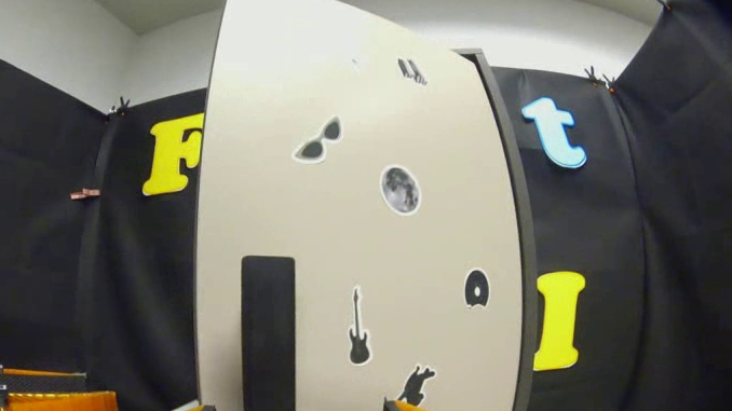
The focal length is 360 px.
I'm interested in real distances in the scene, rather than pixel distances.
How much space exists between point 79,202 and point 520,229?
116.2 centimetres

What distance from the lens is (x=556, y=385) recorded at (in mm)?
770

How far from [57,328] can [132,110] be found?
0.873 m

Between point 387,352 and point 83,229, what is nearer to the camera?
point 387,352

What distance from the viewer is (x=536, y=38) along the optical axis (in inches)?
46.61

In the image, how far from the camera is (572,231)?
2.939ft

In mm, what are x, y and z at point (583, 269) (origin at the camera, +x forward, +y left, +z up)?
(859, -652, -176)

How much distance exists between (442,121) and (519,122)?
800 millimetres

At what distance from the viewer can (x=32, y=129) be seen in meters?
0.697

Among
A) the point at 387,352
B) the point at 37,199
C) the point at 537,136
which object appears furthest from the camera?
the point at 537,136

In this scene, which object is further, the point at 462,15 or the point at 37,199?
the point at 462,15

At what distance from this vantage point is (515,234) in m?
0.405

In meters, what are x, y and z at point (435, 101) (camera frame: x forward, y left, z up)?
(0.380, -0.084, 0.136)

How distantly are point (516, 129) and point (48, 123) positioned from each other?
151.9cm

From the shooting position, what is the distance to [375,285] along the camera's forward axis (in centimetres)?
25.8

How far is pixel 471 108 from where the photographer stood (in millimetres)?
427

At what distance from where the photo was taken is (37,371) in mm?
484

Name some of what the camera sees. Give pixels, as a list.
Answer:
- cabinet door (357,288)
- door handle (268,359)
